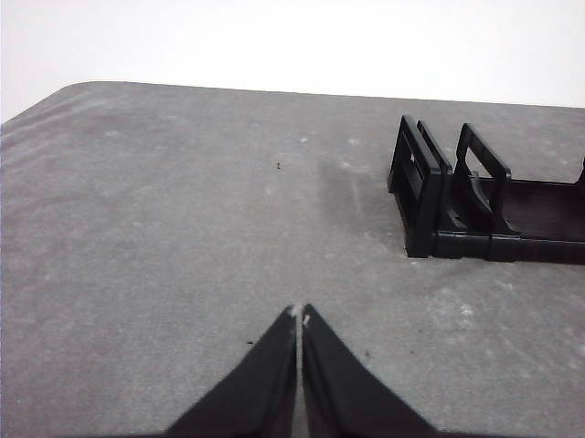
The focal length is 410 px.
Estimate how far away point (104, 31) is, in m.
0.663
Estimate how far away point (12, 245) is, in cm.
32.7
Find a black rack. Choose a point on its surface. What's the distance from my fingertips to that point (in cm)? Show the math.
Where the fingertips would meet: pixel (302, 319), depth: about 12.3 cm
Black rack: pixel (492, 228), depth: about 34.1 cm
Forward = object depth - fingertip depth = 34.1 - 12.3 = 21.8 cm
Right of the fingertips: about 15.7 cm
Down from the fingertips: about -2.3 cm
Straight-line distance = sqrt(forward^2 + right^2 + down^2) = sqrt(21.8^2 + 15.7^2 + (-2.3)^2) = 27.0 cm
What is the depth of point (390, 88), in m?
0.704
